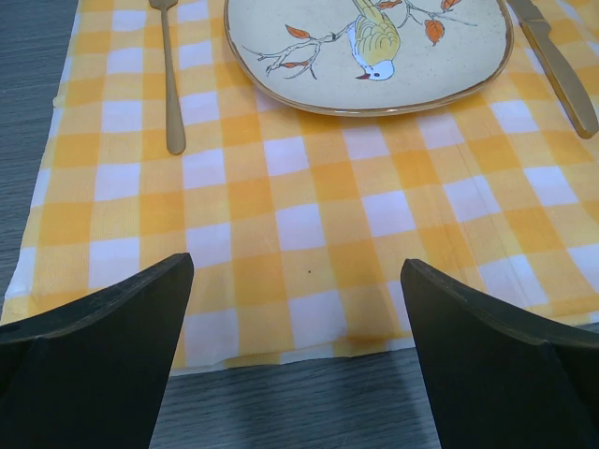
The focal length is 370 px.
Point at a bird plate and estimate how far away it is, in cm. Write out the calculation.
Pixel: (374, 56)
Endpoints: (237, 57), (507, 57)
Size in pixels = 507 - 237 = 270 px
Actual size ≈ 17.7 cm
Depth = focal length * actual size / size in pixels = 370 * 17.7 / 270 = 24.3 cm
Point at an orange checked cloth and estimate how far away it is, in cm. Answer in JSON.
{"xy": [309, 224], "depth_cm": 20.3}
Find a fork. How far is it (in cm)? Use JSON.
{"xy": [168, 75], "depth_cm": 26.0}
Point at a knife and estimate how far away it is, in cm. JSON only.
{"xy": [562, 65], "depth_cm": 26.0}
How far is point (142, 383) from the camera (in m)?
0.106
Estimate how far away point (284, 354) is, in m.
0.171
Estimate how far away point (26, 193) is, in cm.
22.3
